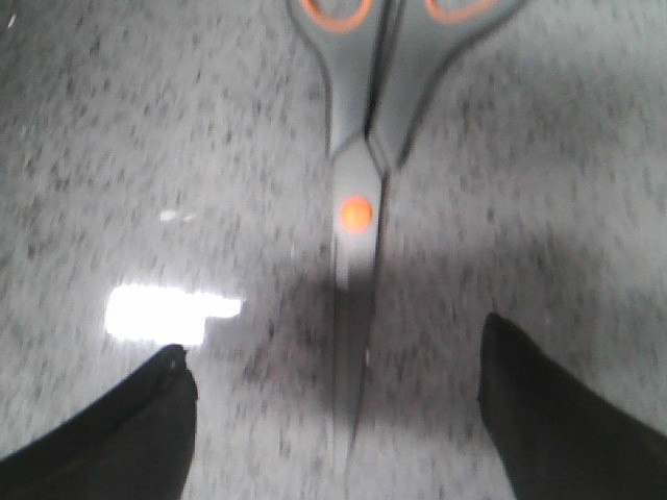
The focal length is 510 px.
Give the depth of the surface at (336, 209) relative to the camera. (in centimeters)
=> About 16.5 centimetres
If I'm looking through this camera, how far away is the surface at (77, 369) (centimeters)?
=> About 17.0 centimetres
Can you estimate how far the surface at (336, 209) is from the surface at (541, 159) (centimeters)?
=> About 6.8 centimetres
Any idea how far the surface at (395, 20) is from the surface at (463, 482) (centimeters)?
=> About 14.9 centimetres
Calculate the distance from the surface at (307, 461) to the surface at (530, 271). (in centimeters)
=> About 9.6 centimetres
